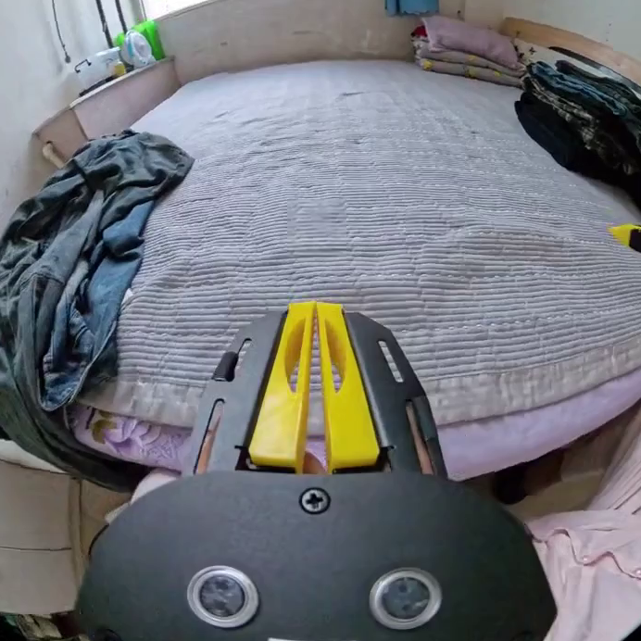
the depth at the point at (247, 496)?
Depth: 5.0 centimetres.
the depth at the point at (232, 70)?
Depth: 134.1 centimetres.
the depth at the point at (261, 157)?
Depth: 52.0 centimetres.
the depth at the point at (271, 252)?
Depth: 35.4 centimetres.
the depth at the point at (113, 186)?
Depth: 42.3 centimetres.
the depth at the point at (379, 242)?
Depth: 35.3 centimetres.
